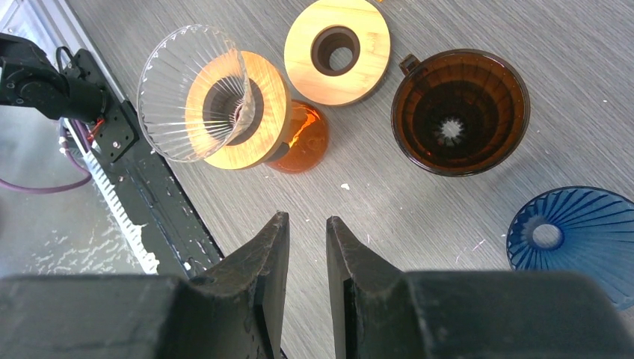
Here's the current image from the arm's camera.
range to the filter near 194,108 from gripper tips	17.5 centimeters
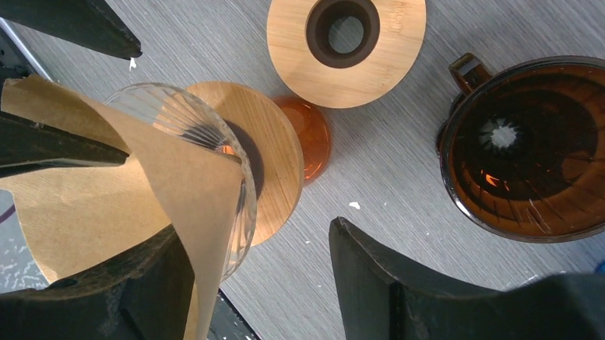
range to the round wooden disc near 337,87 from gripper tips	16.4 centimeters
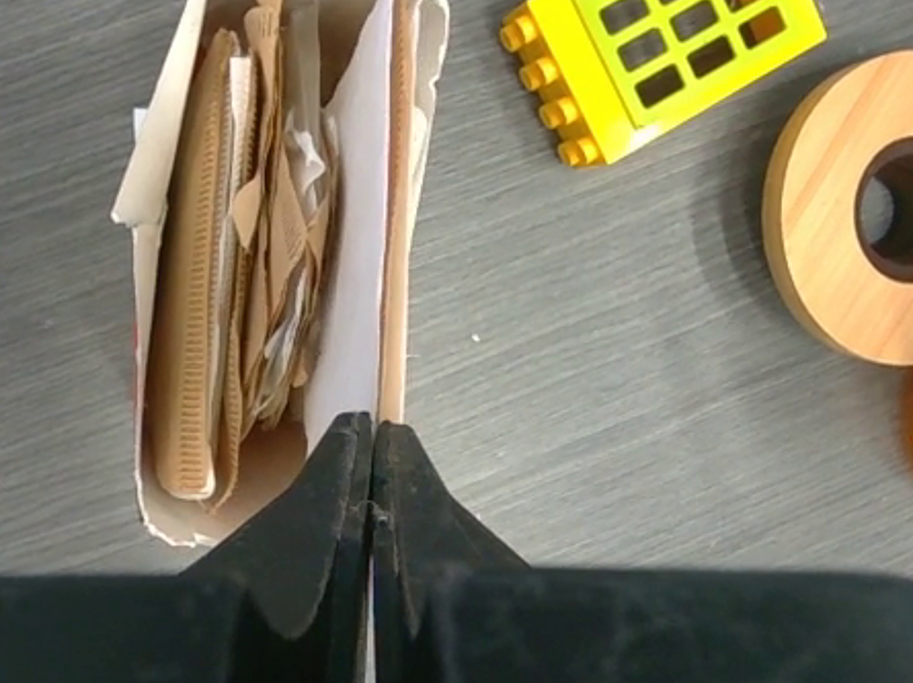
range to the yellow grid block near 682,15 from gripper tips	23.4 centimeters
